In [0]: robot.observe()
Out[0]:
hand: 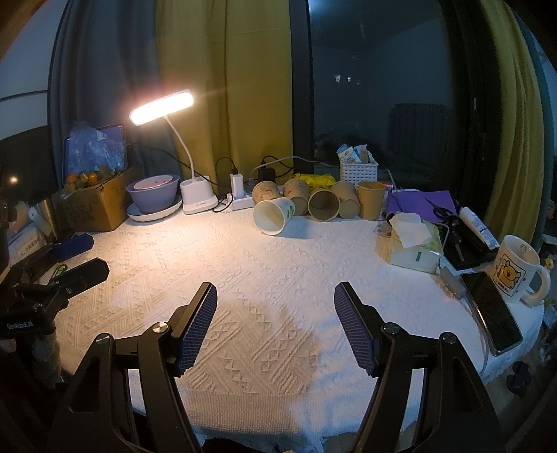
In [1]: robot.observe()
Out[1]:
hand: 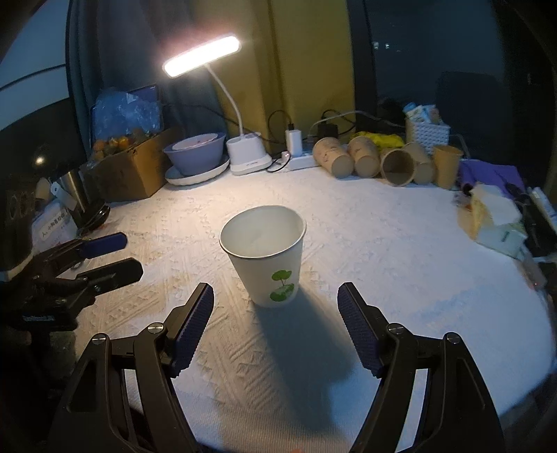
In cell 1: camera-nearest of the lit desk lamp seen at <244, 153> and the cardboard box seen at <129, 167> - the cardboard box
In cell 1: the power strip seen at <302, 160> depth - 47.1 cm
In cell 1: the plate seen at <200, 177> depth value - 46.1 cm
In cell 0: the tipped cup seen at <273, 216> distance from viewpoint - 44.1 cm
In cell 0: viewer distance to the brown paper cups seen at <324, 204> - 50.2 cm
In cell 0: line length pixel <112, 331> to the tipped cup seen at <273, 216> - 36.4 cm
